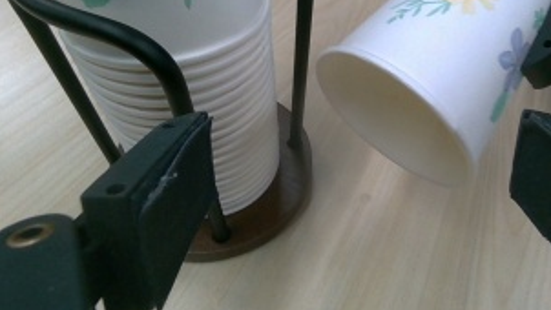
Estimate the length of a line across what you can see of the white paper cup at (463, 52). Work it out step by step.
True span ≈ 5.6 cm
Opposite edges: (377, 10), (519, 80)
Apparent span = √((519 - 377)² + (80 - 10)²) = 158 px
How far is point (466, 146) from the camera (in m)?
0.12
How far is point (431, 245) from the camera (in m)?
0.21
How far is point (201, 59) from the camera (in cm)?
12.3
